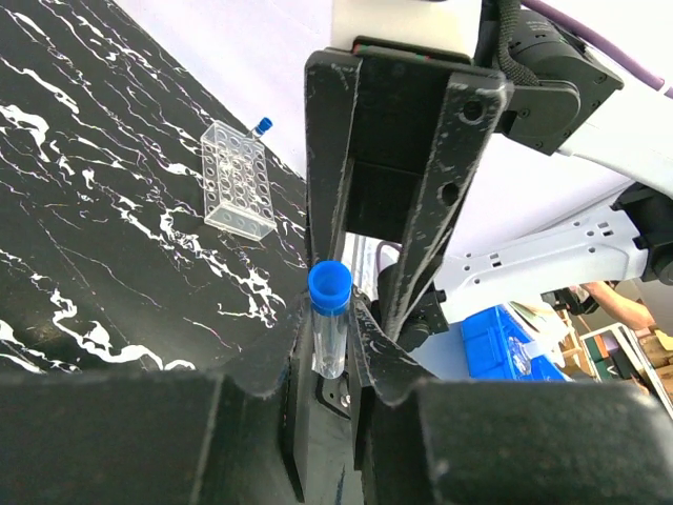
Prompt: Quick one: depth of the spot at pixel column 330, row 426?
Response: about 0.438 meters

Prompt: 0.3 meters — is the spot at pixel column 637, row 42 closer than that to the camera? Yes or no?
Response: no

